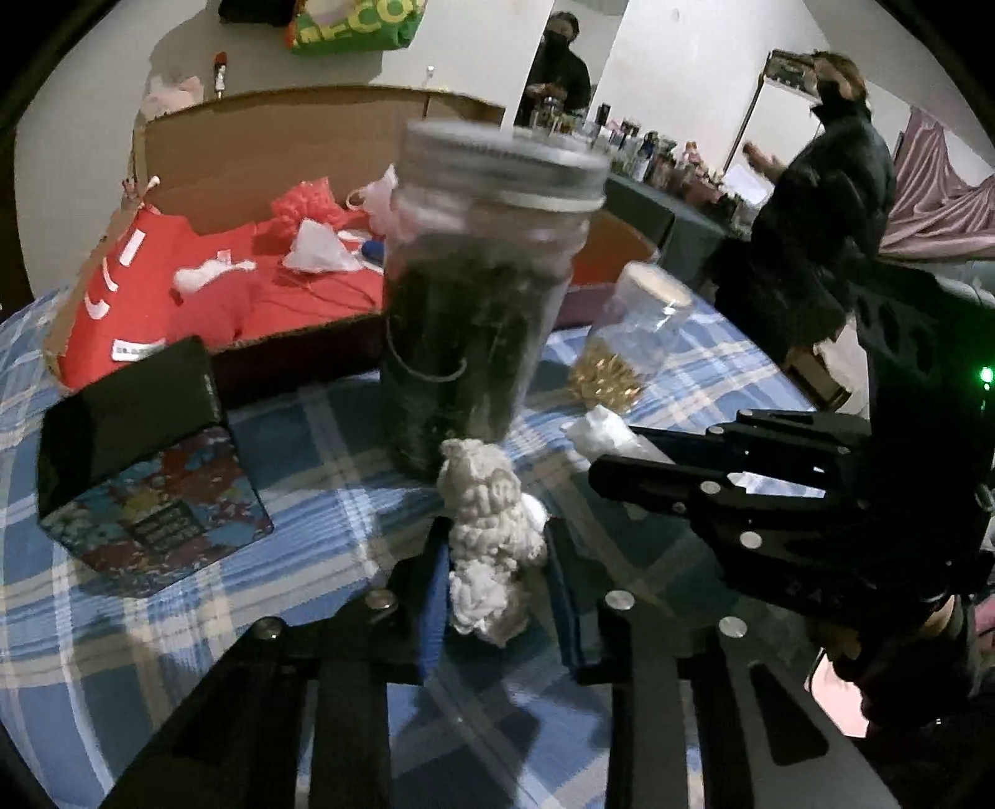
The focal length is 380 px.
### Camera distance of the knitted white scrunchie (millimetres)? Leave out the unit.
105

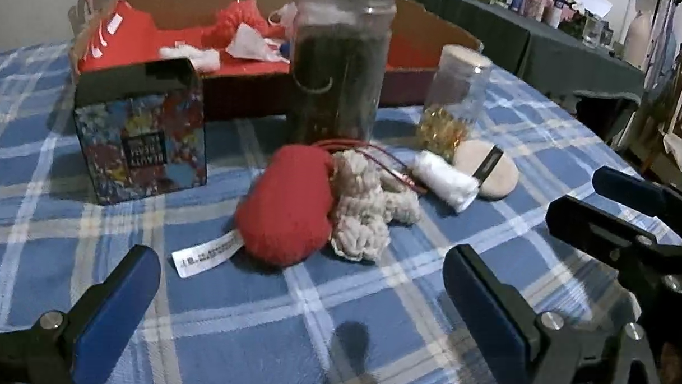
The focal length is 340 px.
### Camera distance of the red plush (millimetres)? Leave out the unit.
155

